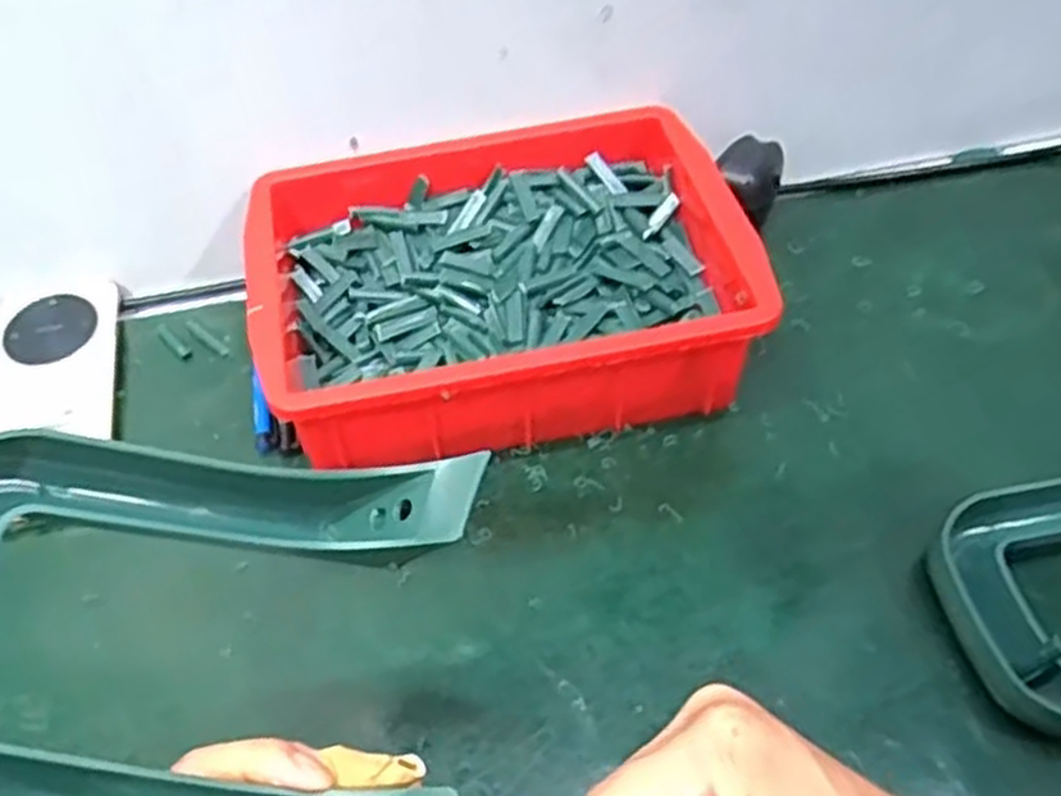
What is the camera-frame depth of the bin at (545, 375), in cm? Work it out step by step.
Edges: (246, 335), (764, 244)
True size across the view ≈ 28.4 cm
Size in pixels = sqrt((764 - 246)^2 + (335 - 244)^2) = 526 px
Focal length ≈ 930 px
Depth = focal length * true size / size in pixels = 930 * 28.4 / 526 = 50.2 cm
